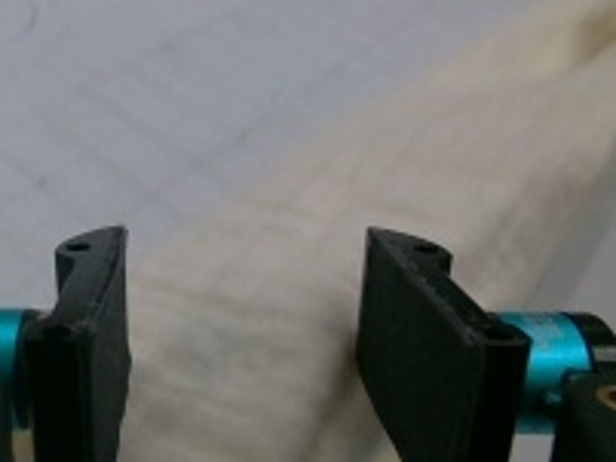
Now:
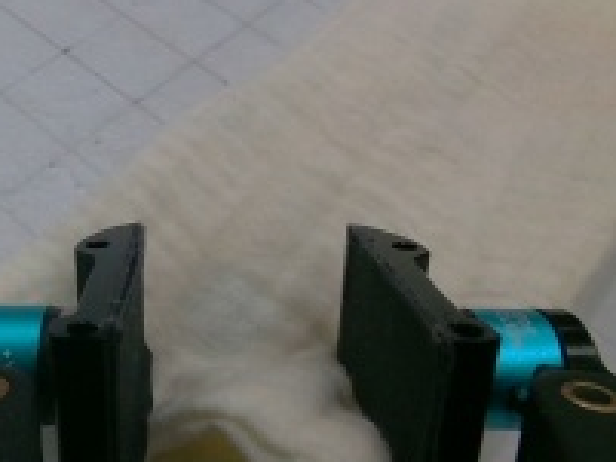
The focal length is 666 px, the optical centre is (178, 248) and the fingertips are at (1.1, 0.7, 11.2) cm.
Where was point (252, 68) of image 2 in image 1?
[203, 203]
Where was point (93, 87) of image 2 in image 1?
[65, 215]
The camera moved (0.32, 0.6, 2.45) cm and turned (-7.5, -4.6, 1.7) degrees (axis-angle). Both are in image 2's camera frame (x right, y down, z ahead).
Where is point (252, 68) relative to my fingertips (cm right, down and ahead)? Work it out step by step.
Match in image 1: (203, 203)
Lens distortion: small
Corrected for the turn = (203, 203) rotated by (7.5, 4.6, -1.7) degrees = (255, 112)
Parallax in y = 112 - 68 = 44 px
Pixels from centre = 112 - 248 = -136 px
Depth = (focal length * move down - pixels from centre * move ahead) / parallax = (666 * 0.6 - (-136) * 2.45) / 44 = (399.6 - (-333.2)) / 44 = 732.8 / 44 = 16.7 cm
Right of the camera = (x - centre x) * depth / focal length = (252 - 178) * 16.7 / 666 = 1.9 cm
Down from the camera = (y - centre y) * depth / focal length = (68 - 248) * 16.7 / 666 = -4.5 cm
Offset = (right, down, depth) - fingertips = (1.9, -4.5, 16.7) - (1.1, 0.7, 11.2) = (0.8, -5.2, 5.5) cm
If I closed now, would that point be between the fingertips? no
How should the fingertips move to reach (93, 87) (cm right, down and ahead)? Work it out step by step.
Match in image 1: (65, 215)
Lens distortion: small
Corrected for the turn = (65, 215) rotated by (7.5, 4.6, -1.7) degrees = (116, 130)
Parallax in y = 130 - 87 = 43 px
Pixels from centre = 130 - 248 = -118 px
Depth = (focal length * move down - pixels from centre * move ahead) / parallax = (666 * 0.6 - (-118) * 2.45) / 43 = (399.6 - (-289.1)) / 43 = 688.7 / 43 = 16.0 cm
Right of the camera = (x - centre x) * depth / focal length = (93 - 178) * 16.0 / 666 = -2.0 cm
Down from the camera = (y - centre y) * depth / focal length = (87 - 248) * 16.0 / 666 = -3.9 cm
Offset = (right, down, depth) - fingertips = (-2.0, -3.9, 16.0) - (1.1, 0.7, 11.2) = (-3.1, -4.6, 4.8) cm
If I closed now, would that point be between the fingertips? no
